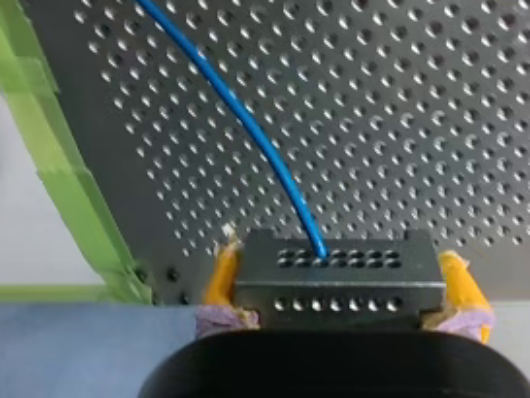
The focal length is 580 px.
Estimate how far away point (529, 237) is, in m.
0.43
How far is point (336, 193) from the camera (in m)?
0.42
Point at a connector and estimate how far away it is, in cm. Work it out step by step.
Location: (336, 274)
Edge pixels: (236, 278), (441, 280)
Size in pixels = √((441 − 236)² + (280 − 278)²) = 205 px
Physical size ≈ 4.2 cm
Depth = focal length × physical size ÷ size in pixels = 580 × 4.2 ÷ 205 = 11.9 cm
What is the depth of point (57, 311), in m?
0.64
